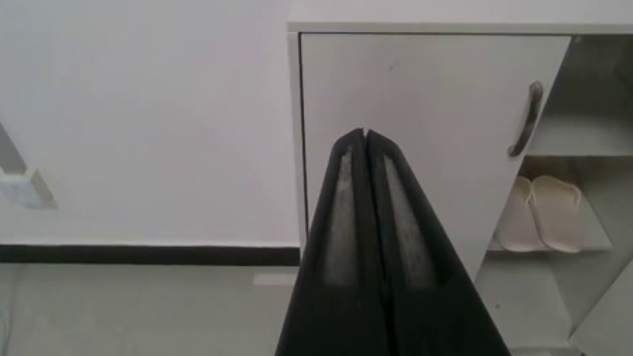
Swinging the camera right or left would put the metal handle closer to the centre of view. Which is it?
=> Right
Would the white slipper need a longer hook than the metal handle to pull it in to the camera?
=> Yes
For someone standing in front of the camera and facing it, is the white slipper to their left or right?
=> Left
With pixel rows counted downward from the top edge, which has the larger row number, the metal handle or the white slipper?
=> The white slipper
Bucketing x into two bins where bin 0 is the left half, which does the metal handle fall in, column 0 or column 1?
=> Column 1
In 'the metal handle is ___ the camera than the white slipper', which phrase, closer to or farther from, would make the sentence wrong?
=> Farther from
